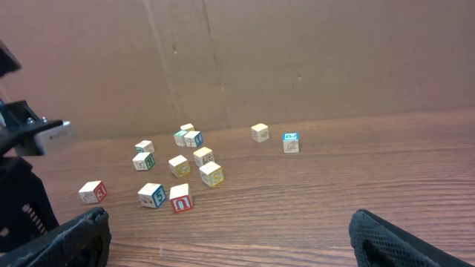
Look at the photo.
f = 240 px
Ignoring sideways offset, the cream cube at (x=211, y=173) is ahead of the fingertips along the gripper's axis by 28.3 centimeters.
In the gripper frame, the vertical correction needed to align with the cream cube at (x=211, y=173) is 17.0 centimeters down.
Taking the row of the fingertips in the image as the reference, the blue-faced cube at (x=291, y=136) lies above it.
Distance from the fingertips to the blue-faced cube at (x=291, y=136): 40.4 centimeters.
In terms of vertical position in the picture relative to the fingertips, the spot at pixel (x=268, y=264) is further down.
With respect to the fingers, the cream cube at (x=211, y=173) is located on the left.
